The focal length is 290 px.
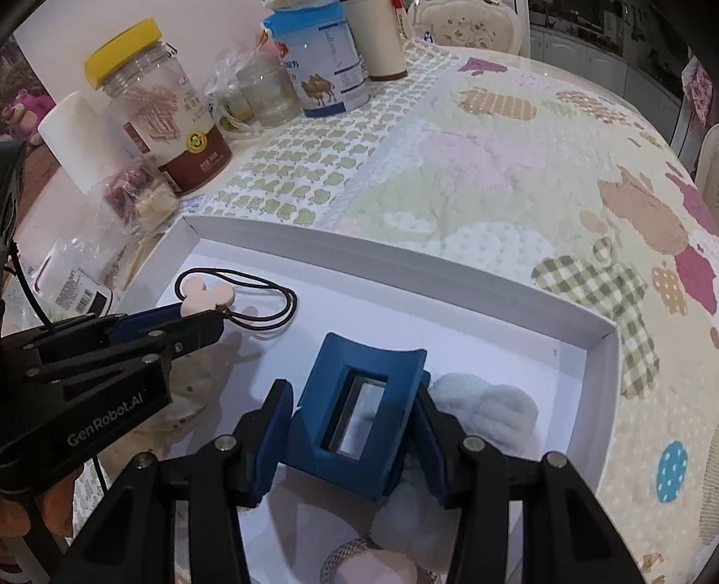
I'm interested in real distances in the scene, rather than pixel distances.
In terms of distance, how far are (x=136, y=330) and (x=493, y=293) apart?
0.629 feet

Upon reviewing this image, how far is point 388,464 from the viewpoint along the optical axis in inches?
3.56

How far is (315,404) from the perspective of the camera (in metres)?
0.116

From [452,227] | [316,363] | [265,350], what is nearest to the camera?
[316,363]

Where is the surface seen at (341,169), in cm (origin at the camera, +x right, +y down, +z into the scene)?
(-1.6, -11.6, 25.7)

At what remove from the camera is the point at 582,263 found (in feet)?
0.516

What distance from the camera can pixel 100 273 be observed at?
0.245 metres

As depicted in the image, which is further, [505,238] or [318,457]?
[505,238]

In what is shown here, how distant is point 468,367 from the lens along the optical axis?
0.461ft

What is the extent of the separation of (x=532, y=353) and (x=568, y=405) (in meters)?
0.037

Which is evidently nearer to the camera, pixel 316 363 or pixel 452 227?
pixel 316 363

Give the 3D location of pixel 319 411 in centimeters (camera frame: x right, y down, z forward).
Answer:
(-1.7, 5.1, 11.6)

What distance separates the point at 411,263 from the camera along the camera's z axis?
6.07 inches

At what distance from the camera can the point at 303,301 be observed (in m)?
0.183

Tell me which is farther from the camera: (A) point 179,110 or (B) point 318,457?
(A) point 179,110

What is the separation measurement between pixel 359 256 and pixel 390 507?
0.132m

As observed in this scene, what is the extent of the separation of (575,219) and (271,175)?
292 millimetres

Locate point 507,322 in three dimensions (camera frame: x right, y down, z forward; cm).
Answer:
(8.3, 1.6, 14.8)

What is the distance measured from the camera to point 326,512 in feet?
0.372

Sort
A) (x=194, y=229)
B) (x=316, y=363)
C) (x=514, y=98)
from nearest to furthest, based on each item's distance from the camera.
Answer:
(x=316, y=363) → (x=194, y=229) → (x=514, y=98)

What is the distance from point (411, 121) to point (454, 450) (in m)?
0.326

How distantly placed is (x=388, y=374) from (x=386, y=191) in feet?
0.529

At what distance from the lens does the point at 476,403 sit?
0.096 metres
